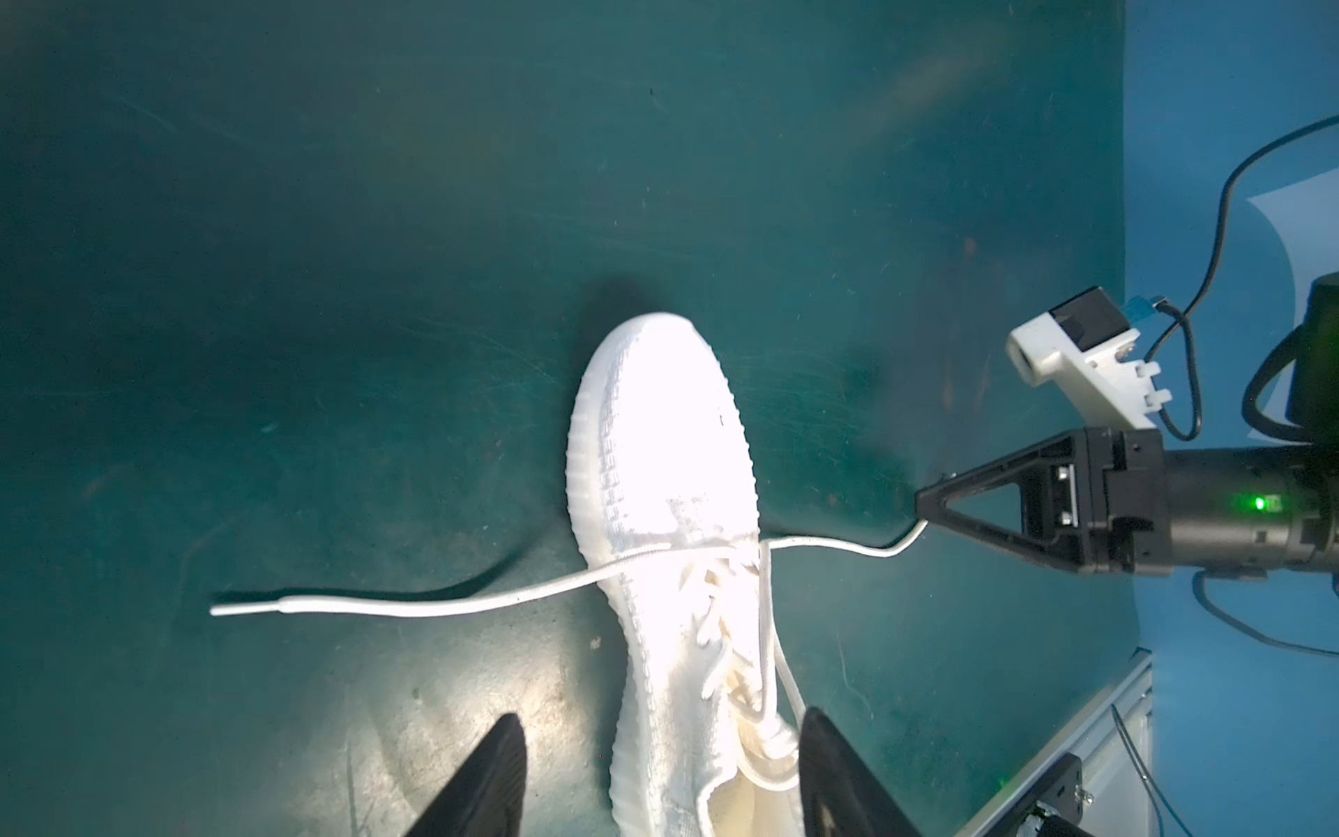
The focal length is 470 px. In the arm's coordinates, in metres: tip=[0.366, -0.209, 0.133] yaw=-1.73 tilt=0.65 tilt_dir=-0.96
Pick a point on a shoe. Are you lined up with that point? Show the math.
Shoe: pixel (704, 771)
Spot straight below the gripper: (527, 583)
Offset right in the picture ≈ 0.051 m
Offset up in the picture ≈ -0.061 m
Picture right, in the arm's axes = (cos(yaw), sin(yaw)) = (cos(-1.73), sin(-1.73)) = (-0.159, -0.987)
Picture up, in the arm's axes = (-sin(yaw), cos(yaw)) = (0.987, -0.159)
Move = offset right × picture right + offset up × picture up = 0.051 × (-0.159, -0.987) + (-0.061) × (0.987, -0.159) = (-0.068, -0.041) m
Goal = tip + move = (0.366, -0.209) + (-0.068, -0.041) = (0.298, -0.250) m
Distance to move = √((-0.068)² + (-0.041)²) = 0.079 m
Lined up (within 0.02 m)? 0.079 ≥ 0.02, so no
